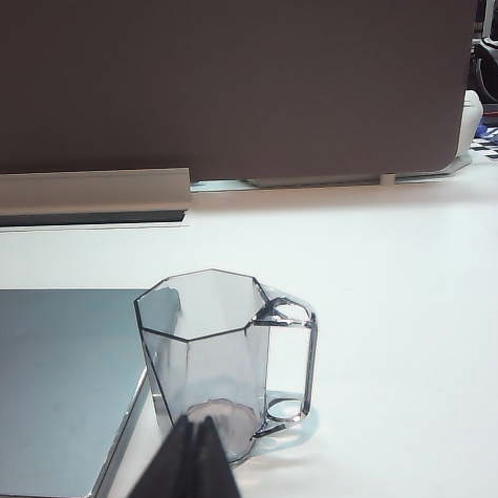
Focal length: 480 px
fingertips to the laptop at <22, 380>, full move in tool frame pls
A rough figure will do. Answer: Shift 16 cm to the left, 19 cm down and 19 cm forward.
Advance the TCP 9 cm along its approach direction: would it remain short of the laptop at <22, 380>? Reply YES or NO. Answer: YES
